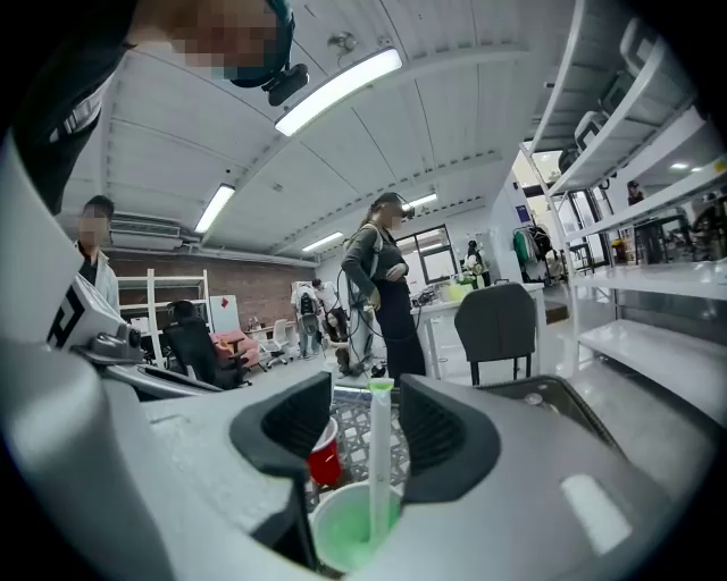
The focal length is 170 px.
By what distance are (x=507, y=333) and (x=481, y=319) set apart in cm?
15.9

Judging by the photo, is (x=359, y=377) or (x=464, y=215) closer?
(x=359, y=377)

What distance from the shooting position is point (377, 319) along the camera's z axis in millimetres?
1077

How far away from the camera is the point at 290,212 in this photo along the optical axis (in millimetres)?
3095

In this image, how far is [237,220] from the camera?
2775 millimetres

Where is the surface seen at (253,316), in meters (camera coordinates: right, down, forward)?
(-2.728, 0.621, 3.736)

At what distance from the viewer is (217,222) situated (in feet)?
7.23

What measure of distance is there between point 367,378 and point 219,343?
2.39m

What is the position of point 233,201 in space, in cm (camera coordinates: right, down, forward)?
(-187.1, -126.8, 190.9)

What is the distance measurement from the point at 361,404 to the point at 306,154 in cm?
267.7

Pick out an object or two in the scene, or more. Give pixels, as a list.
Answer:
- green cup [348,538]
- pale green straw [376,478]

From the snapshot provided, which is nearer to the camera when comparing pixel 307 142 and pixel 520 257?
pixel 307 142

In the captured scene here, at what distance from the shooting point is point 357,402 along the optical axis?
1.197 feet

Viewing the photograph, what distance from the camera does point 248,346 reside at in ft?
8.20

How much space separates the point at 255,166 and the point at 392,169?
2064 millimetres

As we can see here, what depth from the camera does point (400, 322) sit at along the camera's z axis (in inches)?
39.84

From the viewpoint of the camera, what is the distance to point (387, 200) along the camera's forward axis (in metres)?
1.02

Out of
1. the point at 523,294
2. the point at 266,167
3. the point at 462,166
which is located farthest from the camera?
the point at 462,166
